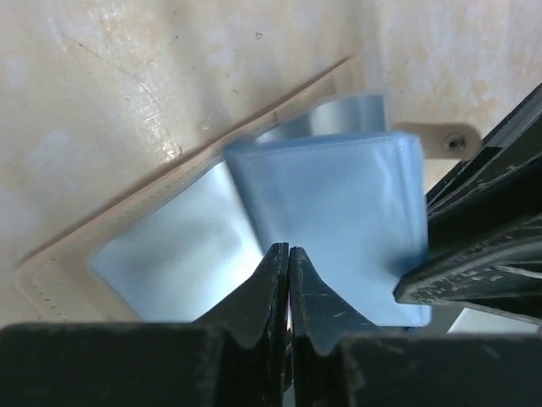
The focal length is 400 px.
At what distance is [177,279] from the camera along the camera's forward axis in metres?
0.150

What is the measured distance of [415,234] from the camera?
138 millimetres

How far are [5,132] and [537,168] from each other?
0.168 metres

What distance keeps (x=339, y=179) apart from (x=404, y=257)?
0.040 meters

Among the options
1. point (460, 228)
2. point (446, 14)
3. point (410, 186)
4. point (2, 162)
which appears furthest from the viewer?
point (446, 14)

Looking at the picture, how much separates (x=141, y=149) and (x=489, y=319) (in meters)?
0.422

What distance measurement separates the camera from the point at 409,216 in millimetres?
133

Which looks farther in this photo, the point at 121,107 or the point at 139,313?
the point at 139,313

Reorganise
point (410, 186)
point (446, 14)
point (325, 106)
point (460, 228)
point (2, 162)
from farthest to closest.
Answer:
point (446, 14) > point (325, 106) > point (460, 228) > point (410, 186) > point (2, 162)

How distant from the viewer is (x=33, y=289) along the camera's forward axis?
118mm

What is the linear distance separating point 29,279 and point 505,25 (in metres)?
0.331

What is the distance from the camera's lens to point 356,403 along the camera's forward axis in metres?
0.029

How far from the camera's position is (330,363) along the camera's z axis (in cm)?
3.8

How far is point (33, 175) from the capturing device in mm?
111

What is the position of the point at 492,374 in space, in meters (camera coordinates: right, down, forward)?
(0.017, 0.013, 0.030)

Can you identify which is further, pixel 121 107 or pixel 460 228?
pixel 460 228

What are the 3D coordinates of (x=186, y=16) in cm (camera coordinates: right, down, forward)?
(-2.7, -6.0, 12.8)

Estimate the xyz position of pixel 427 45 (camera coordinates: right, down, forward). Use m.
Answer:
(0.089, -0.090, 0.223)

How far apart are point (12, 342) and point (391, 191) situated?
0.114 metres

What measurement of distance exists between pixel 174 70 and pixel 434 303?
5.01 inches

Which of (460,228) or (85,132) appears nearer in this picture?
(85,132)

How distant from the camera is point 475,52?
0.264m

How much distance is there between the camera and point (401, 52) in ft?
0.681
